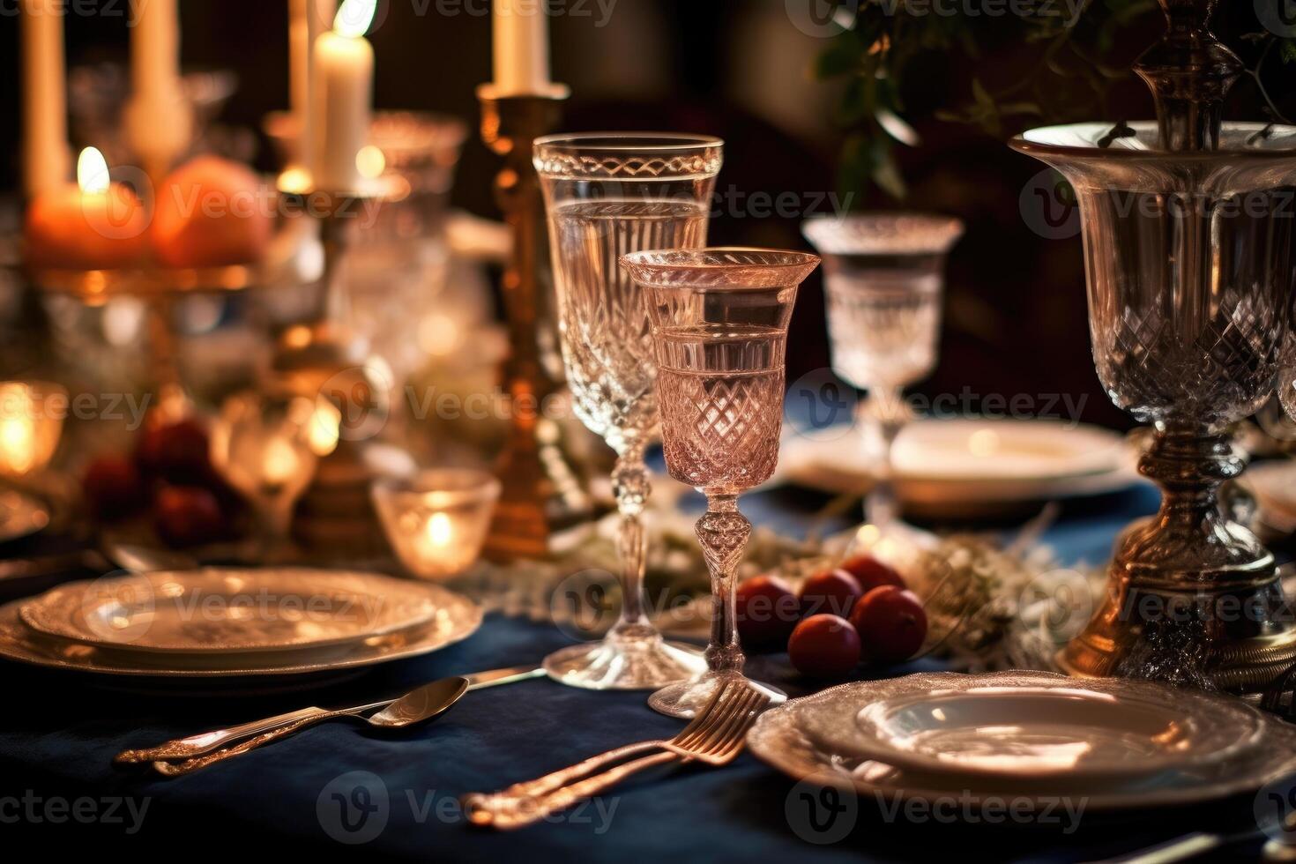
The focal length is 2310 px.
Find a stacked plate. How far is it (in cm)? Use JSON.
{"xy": [970, 464], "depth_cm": 144.9}
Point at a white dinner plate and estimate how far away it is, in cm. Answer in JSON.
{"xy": [1034, 726], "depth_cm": 95.3}
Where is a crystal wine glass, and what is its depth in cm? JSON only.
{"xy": [620, 346], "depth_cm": 111.2}
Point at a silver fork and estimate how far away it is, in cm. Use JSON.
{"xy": [686, 745], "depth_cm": 97.6}
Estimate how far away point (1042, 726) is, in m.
0.954
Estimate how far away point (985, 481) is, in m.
1.377
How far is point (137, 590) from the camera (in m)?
1.176
